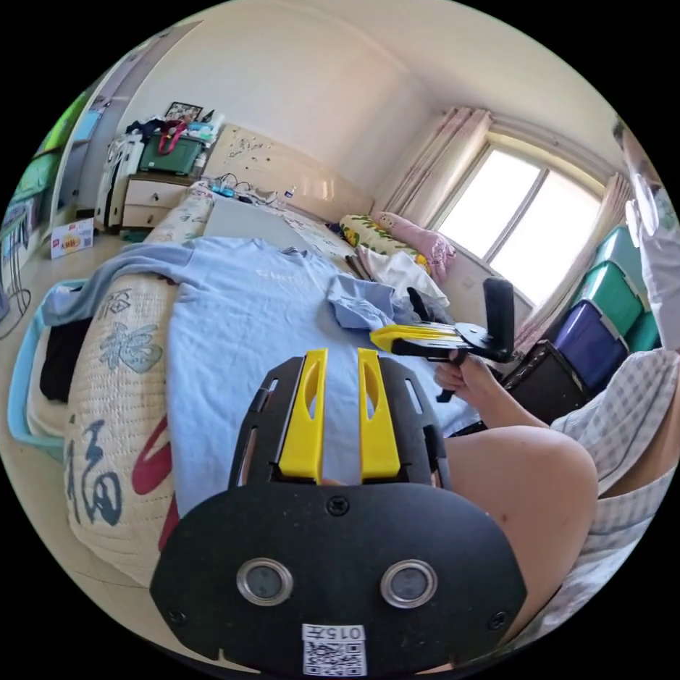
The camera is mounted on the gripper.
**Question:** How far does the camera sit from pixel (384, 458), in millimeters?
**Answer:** 62 mm

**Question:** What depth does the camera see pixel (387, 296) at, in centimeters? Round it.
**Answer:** 59 cm

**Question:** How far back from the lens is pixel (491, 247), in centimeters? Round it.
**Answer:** 157 cm

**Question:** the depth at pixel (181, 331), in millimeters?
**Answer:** 201 mm

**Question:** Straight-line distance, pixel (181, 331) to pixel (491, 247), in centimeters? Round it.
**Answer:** 236 cm

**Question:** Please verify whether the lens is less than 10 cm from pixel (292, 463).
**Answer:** yes

